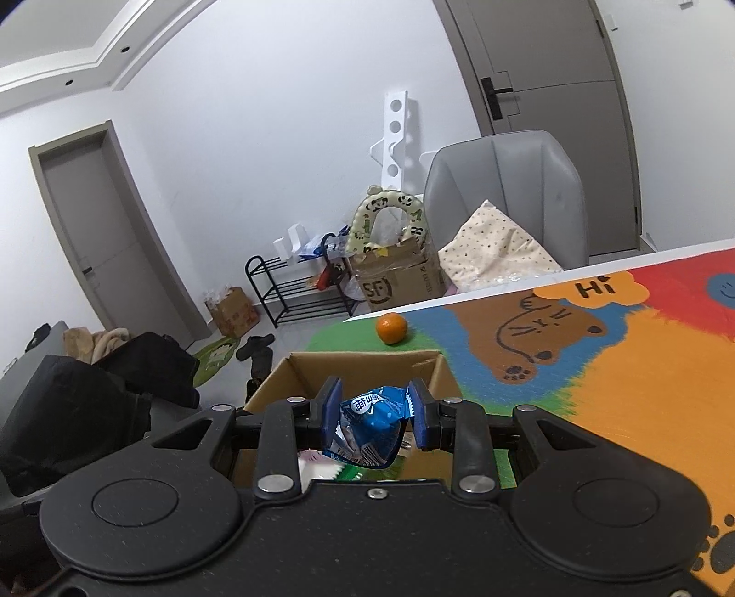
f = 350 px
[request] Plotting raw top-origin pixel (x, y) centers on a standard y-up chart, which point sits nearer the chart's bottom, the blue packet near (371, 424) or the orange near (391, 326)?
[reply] the orange
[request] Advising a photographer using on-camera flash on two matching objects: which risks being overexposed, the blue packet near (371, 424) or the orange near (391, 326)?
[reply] the blue packet
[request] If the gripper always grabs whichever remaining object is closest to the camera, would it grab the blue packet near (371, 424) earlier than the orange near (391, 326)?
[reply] yes
